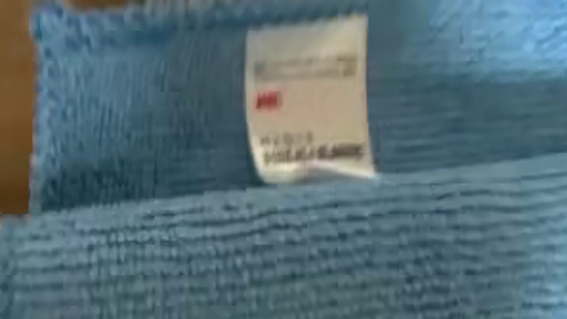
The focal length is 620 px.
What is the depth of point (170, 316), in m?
0.083
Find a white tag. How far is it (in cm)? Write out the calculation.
Pixel: (310, 98)
Opposite edges: (244, 101), (364, 95)
Size in the image = sqrt((364 - 244)^2 + (101 - 95)^2) = 120 px
True size ≈ 1.9 cm
Depth = focal length * true size / size in the image = 620 * 1.9 / 120 = 9.8 cm
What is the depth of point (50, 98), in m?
0.094
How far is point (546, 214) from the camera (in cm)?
8.6
